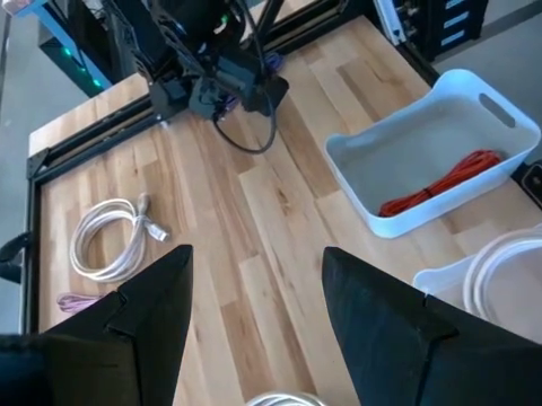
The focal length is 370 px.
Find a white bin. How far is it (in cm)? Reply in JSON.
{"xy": [387, 161], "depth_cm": 50.5}
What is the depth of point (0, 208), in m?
2.285
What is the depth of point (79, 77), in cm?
207.9
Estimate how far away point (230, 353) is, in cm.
47.7
